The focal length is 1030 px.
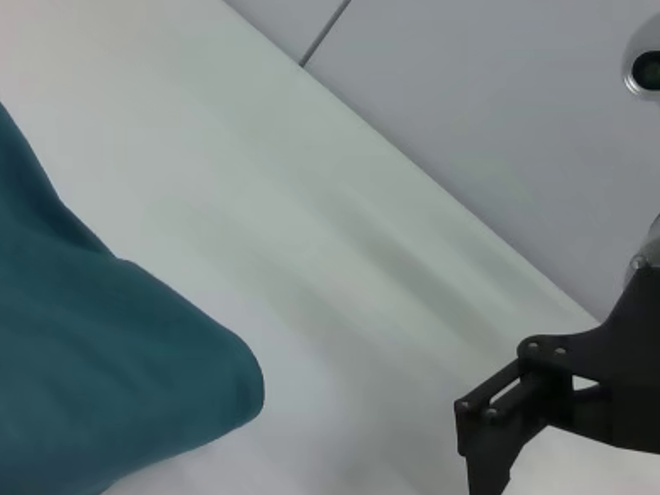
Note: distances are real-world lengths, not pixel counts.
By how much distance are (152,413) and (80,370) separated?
29 millimetres

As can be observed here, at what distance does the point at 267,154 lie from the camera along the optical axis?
0.643 metres

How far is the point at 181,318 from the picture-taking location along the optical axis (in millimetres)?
417

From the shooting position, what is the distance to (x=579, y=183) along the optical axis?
0.839 m

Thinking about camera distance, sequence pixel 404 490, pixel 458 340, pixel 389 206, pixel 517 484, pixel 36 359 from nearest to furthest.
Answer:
pixel 36 359
pixel 404 490
pixel 517 484
pixel 458 340
pixel 389 206

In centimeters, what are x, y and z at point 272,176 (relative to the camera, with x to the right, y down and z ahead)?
(-3.5, -4.3, 62.0)

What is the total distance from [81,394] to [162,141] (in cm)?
24.2

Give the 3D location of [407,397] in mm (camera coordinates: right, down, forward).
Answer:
(38, 73, 508)

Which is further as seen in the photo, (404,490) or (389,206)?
(389,206)

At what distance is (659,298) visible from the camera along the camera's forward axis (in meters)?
0.366

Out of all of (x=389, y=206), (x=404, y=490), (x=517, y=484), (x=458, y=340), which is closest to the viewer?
(x=404, y=490)

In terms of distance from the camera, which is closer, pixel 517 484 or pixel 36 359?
pixel 36 359

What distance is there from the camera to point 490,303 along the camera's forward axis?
2.306 ft

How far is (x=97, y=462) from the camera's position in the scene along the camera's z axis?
0.315m

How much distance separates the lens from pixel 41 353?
340 millimetres

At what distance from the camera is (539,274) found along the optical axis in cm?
84.8

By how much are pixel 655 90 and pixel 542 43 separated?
1.411 ft

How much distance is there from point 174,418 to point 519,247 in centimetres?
55.2

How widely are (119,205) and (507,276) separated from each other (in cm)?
39.4

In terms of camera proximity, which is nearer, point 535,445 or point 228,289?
point 228,289

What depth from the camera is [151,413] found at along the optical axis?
349 mm

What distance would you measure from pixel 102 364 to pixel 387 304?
25.3 centimetres

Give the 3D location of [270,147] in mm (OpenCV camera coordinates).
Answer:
(-38, -64, 659)
